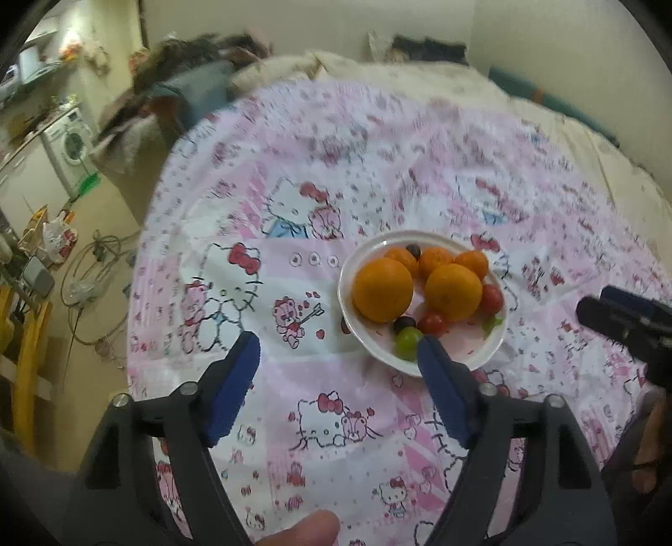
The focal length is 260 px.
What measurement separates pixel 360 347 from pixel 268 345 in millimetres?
89

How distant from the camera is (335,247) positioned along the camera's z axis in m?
0.318

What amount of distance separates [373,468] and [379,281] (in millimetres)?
172

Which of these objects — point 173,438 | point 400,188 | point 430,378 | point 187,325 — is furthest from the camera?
point 400,188

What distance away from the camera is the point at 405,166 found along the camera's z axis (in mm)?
408

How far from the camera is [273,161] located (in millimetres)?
400

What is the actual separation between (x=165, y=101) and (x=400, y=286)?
1.539ft

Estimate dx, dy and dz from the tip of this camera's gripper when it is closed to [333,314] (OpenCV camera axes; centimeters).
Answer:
(-0.4, 1.1, 13.0)

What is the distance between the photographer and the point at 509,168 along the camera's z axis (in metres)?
0.447

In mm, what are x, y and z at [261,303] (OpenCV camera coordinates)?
(-78, 35, 255)

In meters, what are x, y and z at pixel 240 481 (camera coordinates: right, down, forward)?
(-0.080, 0.173, 0.147)

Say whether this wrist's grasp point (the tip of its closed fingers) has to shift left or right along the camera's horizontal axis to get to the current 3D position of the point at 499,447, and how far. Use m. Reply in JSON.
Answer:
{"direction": "right", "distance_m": 0.042}

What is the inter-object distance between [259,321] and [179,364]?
97 mm

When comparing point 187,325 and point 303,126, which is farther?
point 303,126

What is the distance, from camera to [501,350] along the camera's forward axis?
0.232 m

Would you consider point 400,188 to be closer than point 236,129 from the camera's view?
Yes

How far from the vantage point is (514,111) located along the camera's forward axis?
731mm

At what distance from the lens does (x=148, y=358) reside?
234mm

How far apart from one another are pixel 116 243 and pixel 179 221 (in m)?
1.163

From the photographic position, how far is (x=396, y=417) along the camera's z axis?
20.5 cm

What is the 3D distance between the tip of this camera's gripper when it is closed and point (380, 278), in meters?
0.118

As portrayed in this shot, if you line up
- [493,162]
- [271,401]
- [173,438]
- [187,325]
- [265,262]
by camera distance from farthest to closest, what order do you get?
[493,162] → [265,262] → [187,325] → [271,401] → [173,438]

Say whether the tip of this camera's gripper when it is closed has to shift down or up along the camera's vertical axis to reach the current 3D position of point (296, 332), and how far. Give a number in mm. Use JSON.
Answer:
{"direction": "down", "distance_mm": 27}

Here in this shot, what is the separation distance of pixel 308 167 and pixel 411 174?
17.5 cm

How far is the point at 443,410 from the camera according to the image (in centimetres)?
7.7

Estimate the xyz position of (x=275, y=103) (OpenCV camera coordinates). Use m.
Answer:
(-0.150, -0.400, 0.518)
